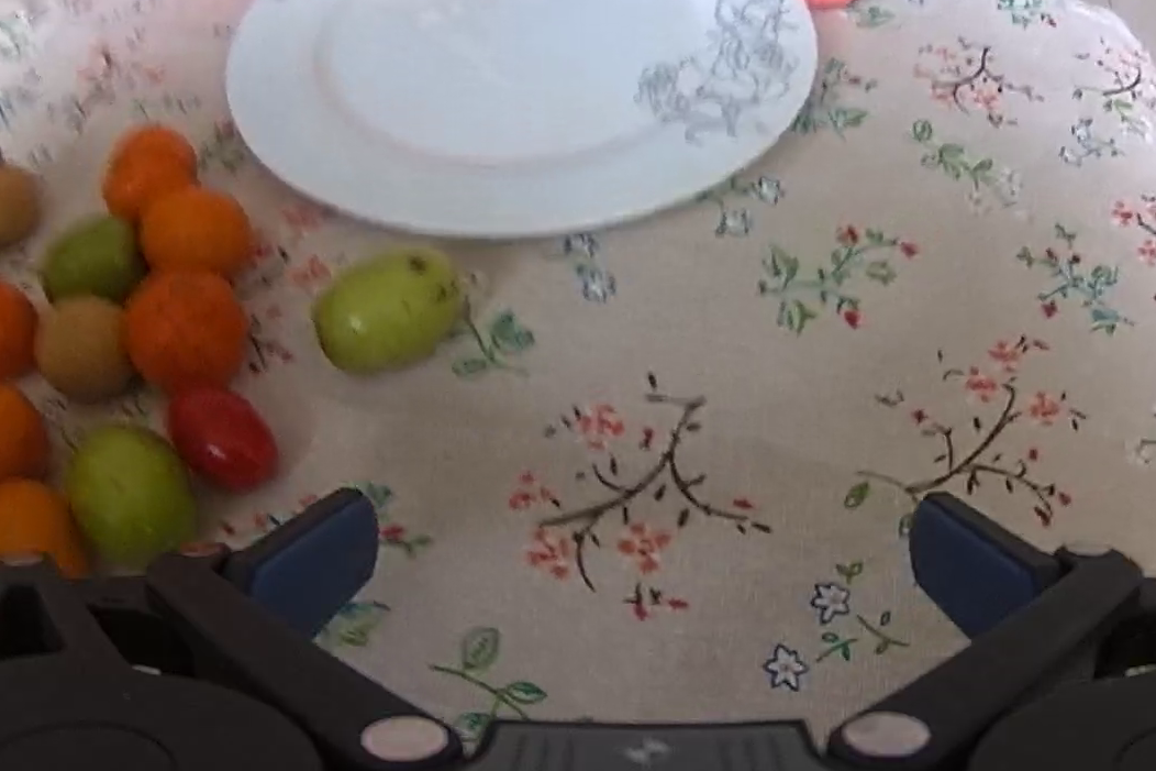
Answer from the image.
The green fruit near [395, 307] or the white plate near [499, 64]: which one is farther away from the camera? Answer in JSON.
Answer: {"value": "white plate"}
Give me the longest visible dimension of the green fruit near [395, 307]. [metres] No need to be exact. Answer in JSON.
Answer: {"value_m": 0.04}
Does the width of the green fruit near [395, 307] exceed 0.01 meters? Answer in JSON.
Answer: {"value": true}
